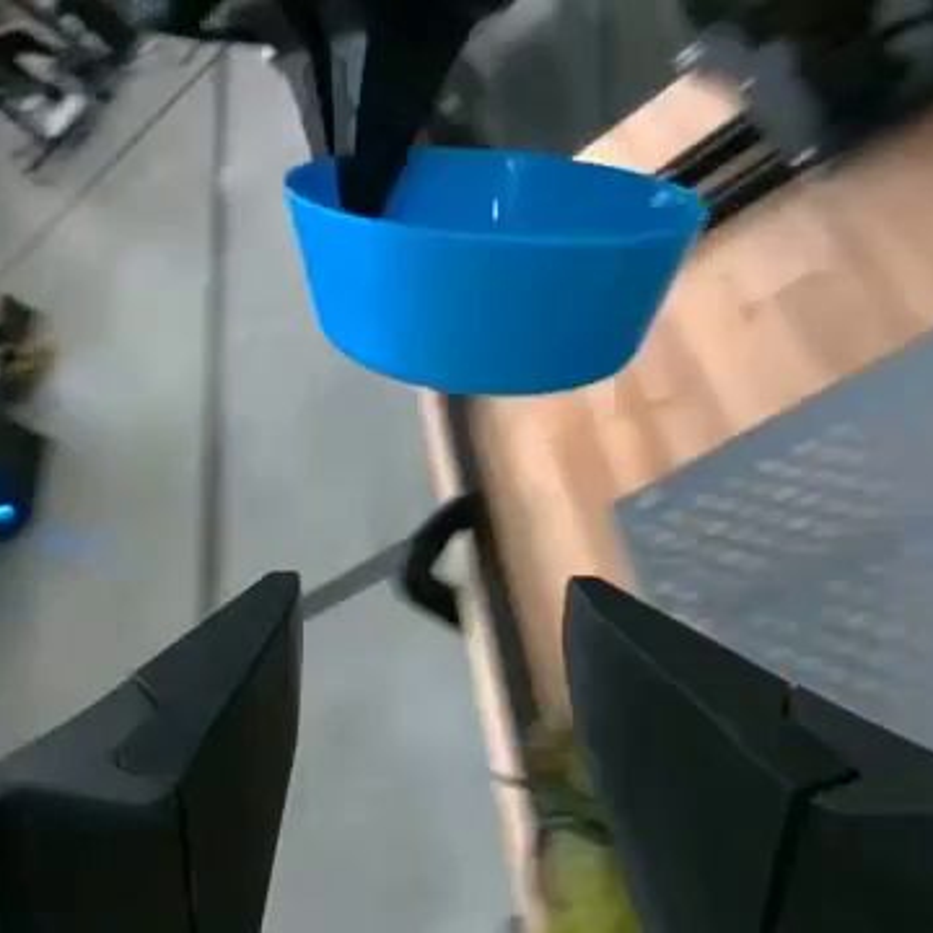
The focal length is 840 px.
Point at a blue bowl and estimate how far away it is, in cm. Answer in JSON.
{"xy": [488, 288], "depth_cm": 20.2}
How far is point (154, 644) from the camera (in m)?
2.38
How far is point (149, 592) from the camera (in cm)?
251.1
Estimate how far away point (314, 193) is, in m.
0.27
